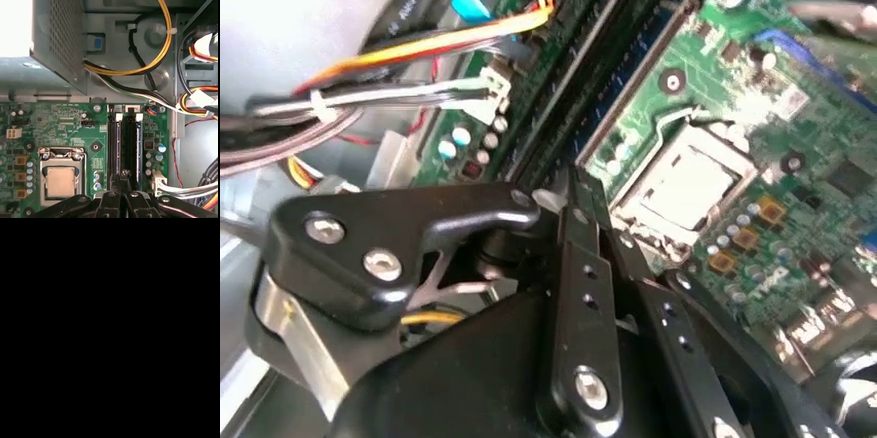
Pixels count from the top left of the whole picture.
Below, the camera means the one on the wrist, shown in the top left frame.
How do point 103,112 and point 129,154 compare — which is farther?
point 103,112

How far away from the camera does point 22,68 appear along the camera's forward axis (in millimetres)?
80

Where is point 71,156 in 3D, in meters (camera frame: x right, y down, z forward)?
(-0.042, 0.053, 0.198)

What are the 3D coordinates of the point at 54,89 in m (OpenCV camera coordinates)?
(-0.047, -0.017, 0.155)

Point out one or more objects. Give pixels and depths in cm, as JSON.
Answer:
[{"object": "grey perforated metal box", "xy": [56, 41], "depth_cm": 9.2}, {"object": "square metal-capped socket", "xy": [60, 179], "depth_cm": 19.4}, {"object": "green board", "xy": [72, 131], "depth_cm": 20.1}]

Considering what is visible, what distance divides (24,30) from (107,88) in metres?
0.150

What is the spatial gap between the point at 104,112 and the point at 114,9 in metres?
0.119

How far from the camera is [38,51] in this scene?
6.7 cm

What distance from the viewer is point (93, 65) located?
7.34 inches

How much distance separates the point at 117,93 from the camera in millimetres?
207

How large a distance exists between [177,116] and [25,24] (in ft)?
0.605

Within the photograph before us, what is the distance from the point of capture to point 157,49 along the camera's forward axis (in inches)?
8.36

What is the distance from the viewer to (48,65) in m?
0.079

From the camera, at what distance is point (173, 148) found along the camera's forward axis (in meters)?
0.206

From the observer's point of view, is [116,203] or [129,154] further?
[129,154]

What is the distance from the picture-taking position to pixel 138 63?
0.697 ft

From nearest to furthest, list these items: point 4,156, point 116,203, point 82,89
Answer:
point 116,203, point 82,89, point 4,156

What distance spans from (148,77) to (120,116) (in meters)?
0.062
